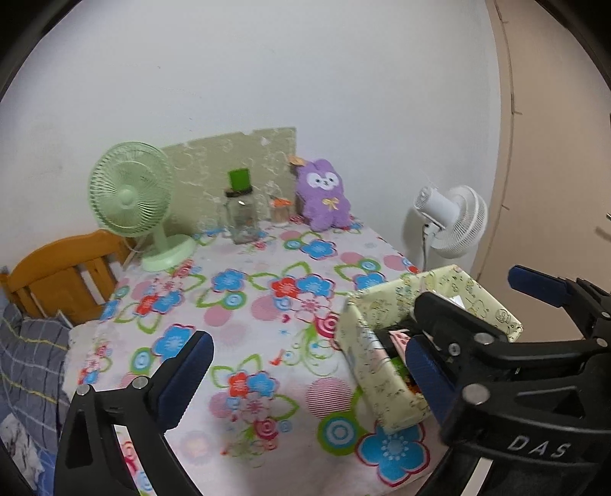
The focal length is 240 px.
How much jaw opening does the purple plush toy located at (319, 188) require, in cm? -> 11.8cm
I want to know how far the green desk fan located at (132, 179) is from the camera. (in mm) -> 346mm
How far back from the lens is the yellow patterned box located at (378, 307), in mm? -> 288mm
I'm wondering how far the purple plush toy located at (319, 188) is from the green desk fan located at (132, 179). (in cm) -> 46.5cm
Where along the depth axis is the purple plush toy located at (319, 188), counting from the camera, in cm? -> 61.3cm
